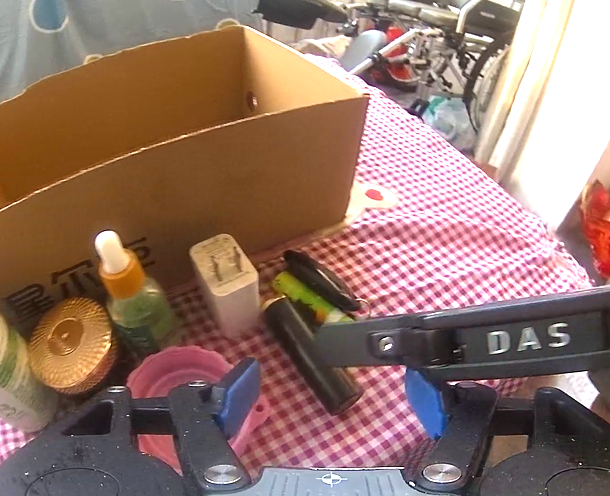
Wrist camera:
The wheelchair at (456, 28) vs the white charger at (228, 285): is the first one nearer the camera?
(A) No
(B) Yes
(A) No
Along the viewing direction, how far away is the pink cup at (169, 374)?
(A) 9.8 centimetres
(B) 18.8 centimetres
(B) 18.8 centimetres
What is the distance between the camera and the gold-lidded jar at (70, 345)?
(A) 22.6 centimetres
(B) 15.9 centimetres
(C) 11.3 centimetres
(B) 15.9 centimetres
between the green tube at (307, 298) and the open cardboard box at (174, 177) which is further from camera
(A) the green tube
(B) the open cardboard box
(A) the green tube
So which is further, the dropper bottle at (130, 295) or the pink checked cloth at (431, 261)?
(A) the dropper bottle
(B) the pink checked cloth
(B) the pink checked cloth
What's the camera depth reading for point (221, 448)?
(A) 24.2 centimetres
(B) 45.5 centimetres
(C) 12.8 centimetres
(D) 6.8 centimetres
(D) 6.8 centimetres
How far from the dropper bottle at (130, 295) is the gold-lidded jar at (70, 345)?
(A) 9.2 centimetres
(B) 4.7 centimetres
(B) 4.7 centimetres
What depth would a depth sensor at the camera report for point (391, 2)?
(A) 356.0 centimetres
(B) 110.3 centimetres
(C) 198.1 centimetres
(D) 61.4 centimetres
(B) 110.3 centimetres
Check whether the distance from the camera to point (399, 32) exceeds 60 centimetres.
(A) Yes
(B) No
(A) Yes
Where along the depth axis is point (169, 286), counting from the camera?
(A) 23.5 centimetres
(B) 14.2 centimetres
(A) 23.5 centimetres
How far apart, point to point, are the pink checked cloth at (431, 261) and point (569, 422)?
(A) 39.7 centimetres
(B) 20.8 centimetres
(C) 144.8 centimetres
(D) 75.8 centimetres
(B) 20.8 centimetres
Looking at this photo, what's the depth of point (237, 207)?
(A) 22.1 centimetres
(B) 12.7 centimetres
(A) 22.1 centimetres
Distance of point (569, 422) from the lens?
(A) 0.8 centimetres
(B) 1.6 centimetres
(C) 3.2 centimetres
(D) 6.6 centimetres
(D) 6.6 centimetres
